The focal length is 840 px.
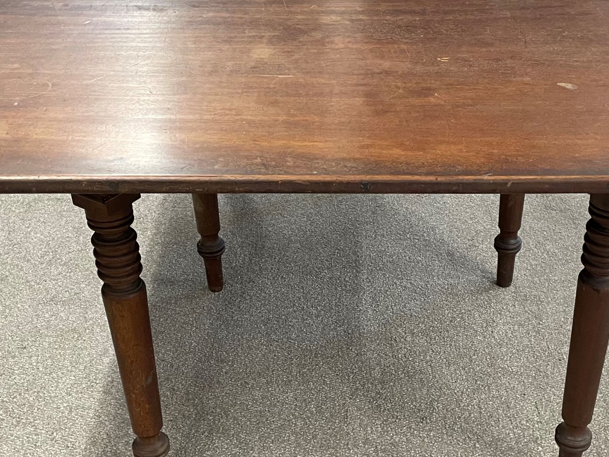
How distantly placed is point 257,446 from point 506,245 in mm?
663

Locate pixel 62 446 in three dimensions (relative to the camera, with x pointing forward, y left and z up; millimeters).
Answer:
(1520, 420, -379)

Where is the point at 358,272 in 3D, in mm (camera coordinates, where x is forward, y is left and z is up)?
(1901, -123, -100)

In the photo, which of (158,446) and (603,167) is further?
(158,446)

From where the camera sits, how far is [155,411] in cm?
133

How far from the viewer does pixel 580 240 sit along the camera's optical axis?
1974 millimetres

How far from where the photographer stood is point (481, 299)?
1.80 metres

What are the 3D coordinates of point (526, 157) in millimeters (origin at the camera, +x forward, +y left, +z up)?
(926, -247, 79)

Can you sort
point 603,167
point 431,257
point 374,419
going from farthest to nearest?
point 431,257, point 374,419, point 603,167

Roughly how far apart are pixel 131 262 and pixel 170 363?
57 cm

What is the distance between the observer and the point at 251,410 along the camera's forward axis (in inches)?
61.8

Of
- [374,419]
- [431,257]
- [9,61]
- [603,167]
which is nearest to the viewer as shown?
[603,167]

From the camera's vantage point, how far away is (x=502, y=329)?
67.8 inches

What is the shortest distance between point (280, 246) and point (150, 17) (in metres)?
0.81

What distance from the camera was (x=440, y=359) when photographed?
166cm

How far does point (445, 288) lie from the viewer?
184 centimetres

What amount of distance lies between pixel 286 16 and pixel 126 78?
11.6 inches

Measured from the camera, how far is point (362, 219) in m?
2.08

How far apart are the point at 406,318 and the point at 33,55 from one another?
3.05ft

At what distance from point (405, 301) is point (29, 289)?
819 millimetres

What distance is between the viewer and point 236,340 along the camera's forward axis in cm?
173

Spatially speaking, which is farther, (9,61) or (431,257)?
(431,257)
